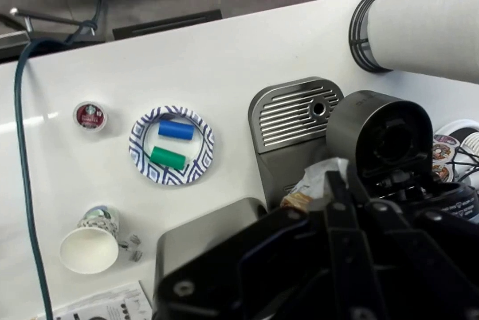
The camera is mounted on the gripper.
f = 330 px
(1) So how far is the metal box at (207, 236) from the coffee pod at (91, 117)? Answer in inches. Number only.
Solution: 11.5
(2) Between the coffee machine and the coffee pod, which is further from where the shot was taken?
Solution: coffee machine
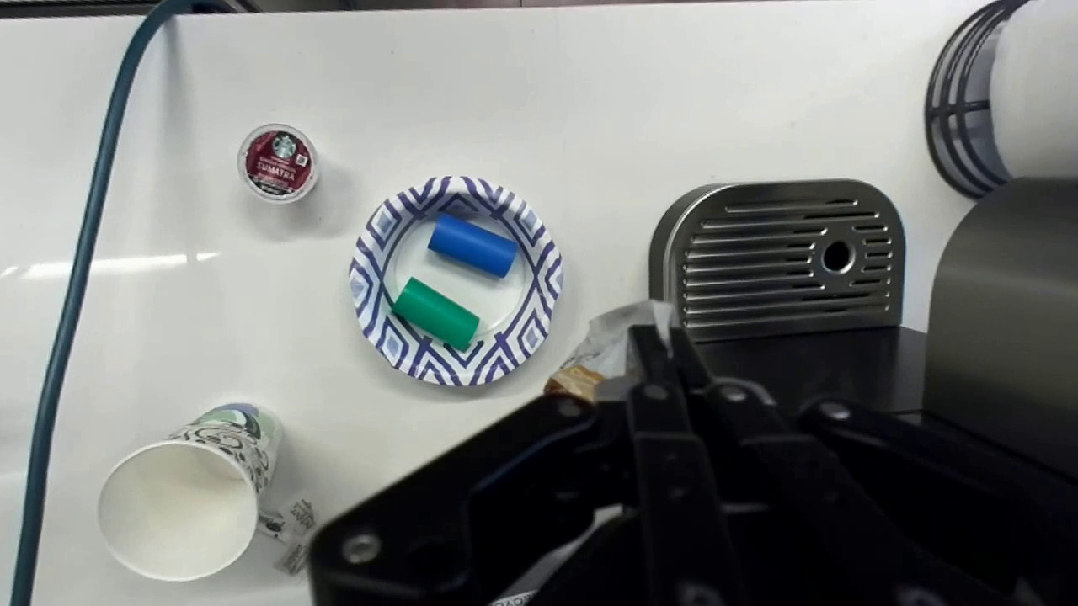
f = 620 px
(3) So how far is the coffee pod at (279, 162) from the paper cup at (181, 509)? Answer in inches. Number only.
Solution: 9.4
